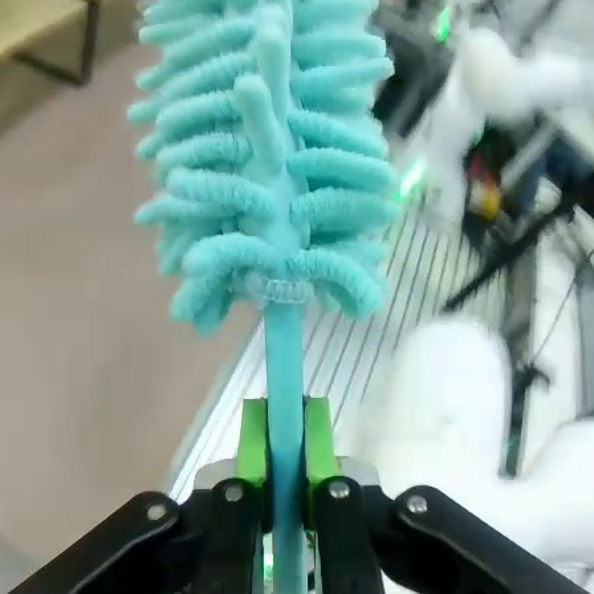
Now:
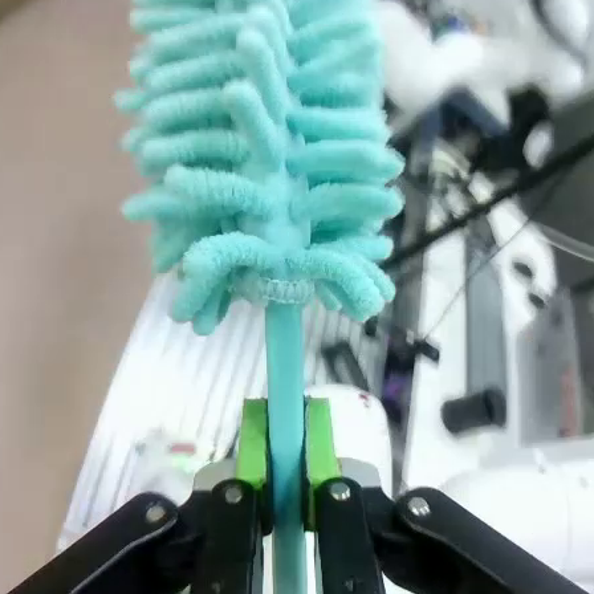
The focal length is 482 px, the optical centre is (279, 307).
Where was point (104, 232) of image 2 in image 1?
hidden
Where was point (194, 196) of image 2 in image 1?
moved
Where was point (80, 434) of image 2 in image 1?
[182, 395]
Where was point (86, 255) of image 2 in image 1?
hidden
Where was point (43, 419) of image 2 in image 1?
[147, 377]
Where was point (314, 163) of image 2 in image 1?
moved
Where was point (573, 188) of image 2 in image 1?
out of view
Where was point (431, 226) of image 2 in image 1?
[539, 258]
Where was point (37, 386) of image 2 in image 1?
[146, 346]
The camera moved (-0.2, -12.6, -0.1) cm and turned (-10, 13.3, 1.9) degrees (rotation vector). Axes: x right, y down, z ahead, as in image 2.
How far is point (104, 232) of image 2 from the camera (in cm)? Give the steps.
In image 1: hidden, so can't triangulate
Depth by eye ≈ 60.2 cm
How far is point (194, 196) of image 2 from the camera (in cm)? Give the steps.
In image 1: it moved, so can't triangulate
Depth by eye ≈ 10.8 cm
